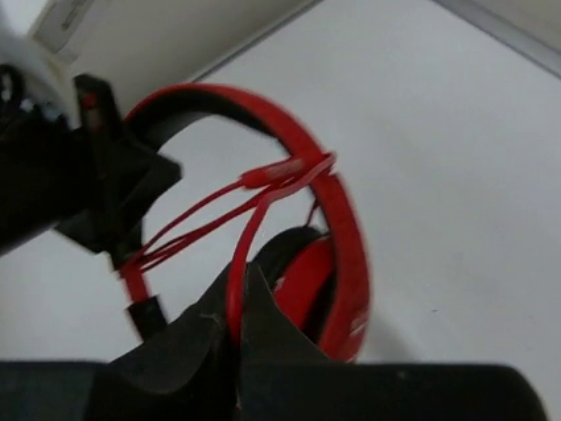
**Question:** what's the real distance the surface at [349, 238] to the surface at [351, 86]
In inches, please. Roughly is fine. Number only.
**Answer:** 16

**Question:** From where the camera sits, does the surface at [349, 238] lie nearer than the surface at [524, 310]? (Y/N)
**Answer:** Y

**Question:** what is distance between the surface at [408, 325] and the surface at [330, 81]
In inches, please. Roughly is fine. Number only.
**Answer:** 12

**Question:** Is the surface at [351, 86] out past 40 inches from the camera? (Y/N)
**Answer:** N

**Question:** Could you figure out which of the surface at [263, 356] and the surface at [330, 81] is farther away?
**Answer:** surface at [330, 81]

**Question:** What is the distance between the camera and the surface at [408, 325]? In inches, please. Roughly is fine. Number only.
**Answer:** 18

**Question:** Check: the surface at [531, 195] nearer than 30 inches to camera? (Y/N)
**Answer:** Y

